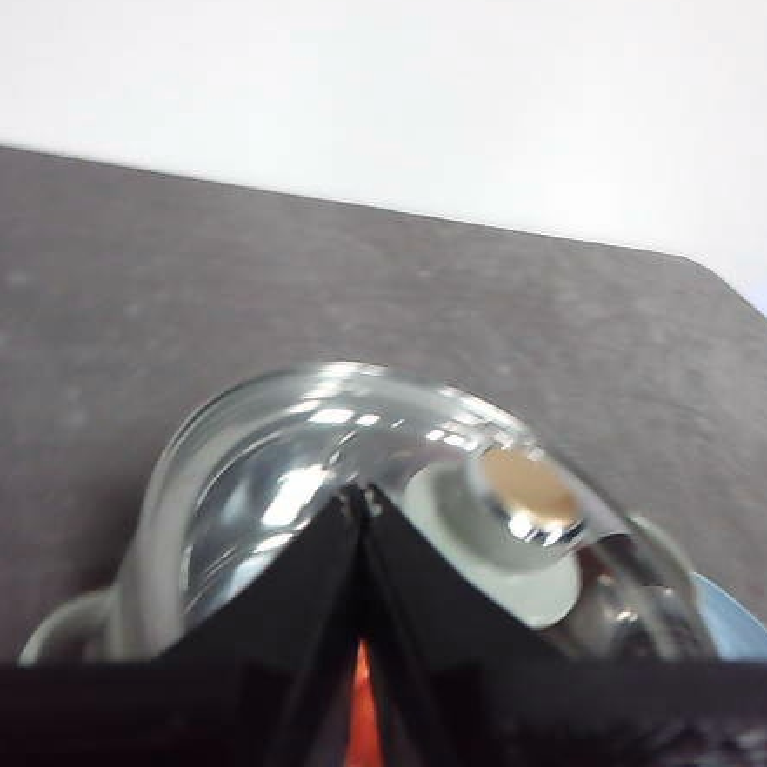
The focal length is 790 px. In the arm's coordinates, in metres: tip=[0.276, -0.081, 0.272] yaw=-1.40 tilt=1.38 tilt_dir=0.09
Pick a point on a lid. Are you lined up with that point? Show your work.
Lid: at (294, 489)
Spot straight below the gripper: below the picture
Gap right in the picture: about 0.025 m
Gap up in the picture: about 0.168 m
Picture right, in the arm's axes = (cos(yaw), sin(yaw)) = (cos(-1.40), sin(-1.40)) = (0.170, -0.985)
Picture up, in the arm's axes = (-sin(yaw), cos(yaw)) = (0.985, 0.170)
Move = gap right * picture right + gap up * picture up = 0.025 * (0.170, -0.985) + 0.168 * (0.985, 0.170) = (0.170, 0.004) m
Goal = tip + move = (0.276, -0.081) + (0.170, 0.004) = (0.446, -0.077) m
Length of the move = sqrt(0.170^2 + 0.004^2) = 0.170 m
Lined up (within 0.02 m)? 0.170 >= 0.02, so no
